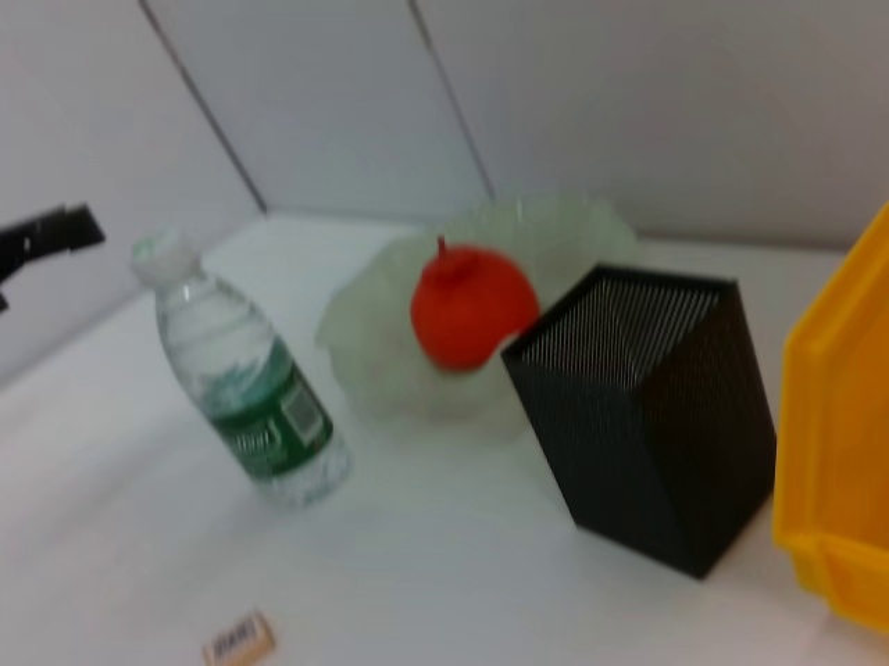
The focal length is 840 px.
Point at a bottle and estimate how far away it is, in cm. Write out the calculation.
Position in the image: (229, 360)
Opposite edges: (148, 239), (320, 496)
Apparent size = sqrt((320 - 148)^2 + (496 - 239)^2) = 309 px
Real size ≈ 17.6 cm
Depth = focal length * real size / apparent size = 840 * 17.6 / 309 = 47.8 cm
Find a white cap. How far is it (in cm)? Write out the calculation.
Position in the image: (164, 257)
Opposite edges: (134, 274), (190, 246)
Apparent size = sqrt((190 - 134)^2 + (274 - 246)^2) = 63 px
Real size ≈ 3.1 cm
Depth = focal length * real size / apparent size = 840 * 3.1 / 63 = 41.3 cm
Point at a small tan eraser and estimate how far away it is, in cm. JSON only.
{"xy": [247, 641], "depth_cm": 41.3}
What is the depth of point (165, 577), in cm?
50.1
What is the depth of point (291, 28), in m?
0.742
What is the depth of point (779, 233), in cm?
53.3
